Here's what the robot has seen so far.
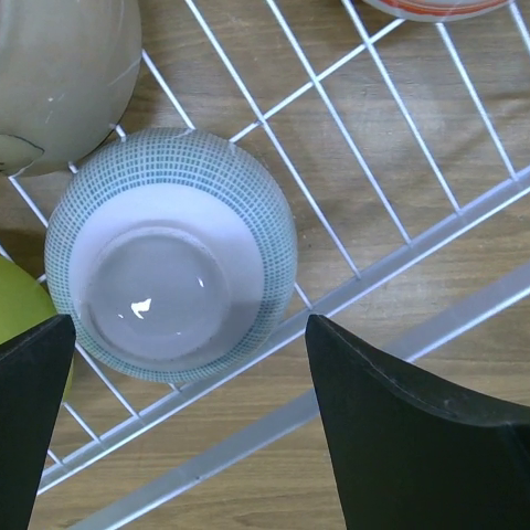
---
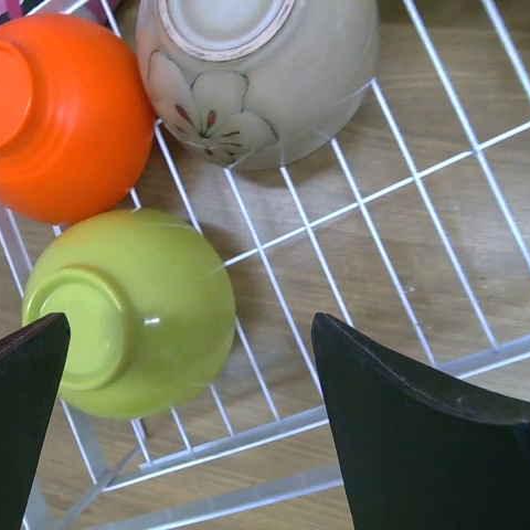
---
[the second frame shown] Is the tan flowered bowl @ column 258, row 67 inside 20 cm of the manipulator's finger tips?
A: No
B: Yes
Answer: B
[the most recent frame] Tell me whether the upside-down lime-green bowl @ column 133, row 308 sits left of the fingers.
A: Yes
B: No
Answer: A
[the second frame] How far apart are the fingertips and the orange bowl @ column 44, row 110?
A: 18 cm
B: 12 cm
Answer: B
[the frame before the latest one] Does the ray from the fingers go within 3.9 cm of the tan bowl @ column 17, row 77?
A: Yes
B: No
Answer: B
